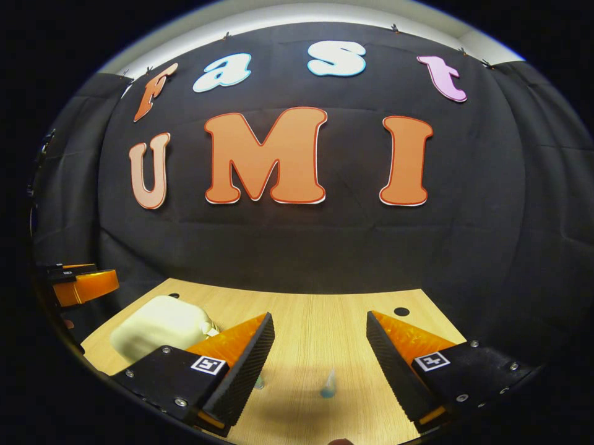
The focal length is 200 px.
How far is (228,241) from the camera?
61.5 cm

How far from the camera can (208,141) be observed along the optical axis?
49.8 cm

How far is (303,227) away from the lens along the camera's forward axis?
0.57 m

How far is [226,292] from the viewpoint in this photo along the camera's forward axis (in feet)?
2.24

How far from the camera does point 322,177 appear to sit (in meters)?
0.51

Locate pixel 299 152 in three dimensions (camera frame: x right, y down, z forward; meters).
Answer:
(0.003, -0.203, 0.486)

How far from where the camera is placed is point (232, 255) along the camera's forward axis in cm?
63.5

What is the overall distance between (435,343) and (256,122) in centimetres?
58.3

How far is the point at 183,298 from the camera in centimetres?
62.2

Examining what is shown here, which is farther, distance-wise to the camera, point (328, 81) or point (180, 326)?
point (328, 81)

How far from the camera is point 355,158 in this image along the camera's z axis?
48.1 cm

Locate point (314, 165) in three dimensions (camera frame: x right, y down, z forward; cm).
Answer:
(4.2, -16.8, 49.5)

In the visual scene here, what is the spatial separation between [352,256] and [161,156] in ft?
2.42

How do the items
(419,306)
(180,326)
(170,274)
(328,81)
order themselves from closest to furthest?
1. (180,326)
2. (328,81)
3. (419,306)
4. (170,274)

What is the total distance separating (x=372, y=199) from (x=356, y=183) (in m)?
0.07

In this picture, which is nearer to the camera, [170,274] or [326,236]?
[326,236]

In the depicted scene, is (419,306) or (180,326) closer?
(180,326)

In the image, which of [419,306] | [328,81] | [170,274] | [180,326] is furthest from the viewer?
[170,274]

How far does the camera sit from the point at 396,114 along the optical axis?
42.1 cm

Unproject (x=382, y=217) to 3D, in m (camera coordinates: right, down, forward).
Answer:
(0.244, -0.016, 0.533)

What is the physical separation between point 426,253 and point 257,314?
0.60 m

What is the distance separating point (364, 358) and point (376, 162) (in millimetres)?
565

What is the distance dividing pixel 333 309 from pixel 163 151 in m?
0.81
